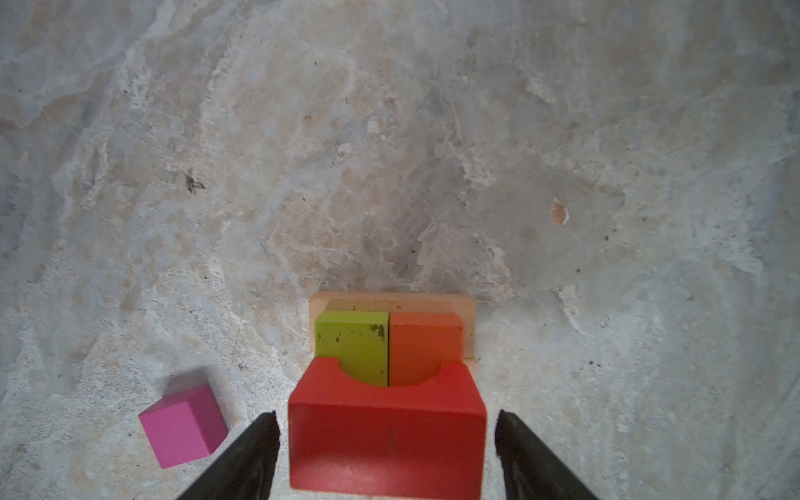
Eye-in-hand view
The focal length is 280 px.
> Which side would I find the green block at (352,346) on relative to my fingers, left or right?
Confirmed: left.
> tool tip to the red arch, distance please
12mm away.
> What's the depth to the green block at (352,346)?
Looks like 113mm.
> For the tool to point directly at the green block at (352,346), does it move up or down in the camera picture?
Move up in the image.
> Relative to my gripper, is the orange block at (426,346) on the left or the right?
Going by the photo, right.
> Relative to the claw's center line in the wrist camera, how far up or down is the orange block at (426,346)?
12mm up relative to the gripper axis.
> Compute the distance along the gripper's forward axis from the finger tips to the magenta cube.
32mm in the pointing direction.
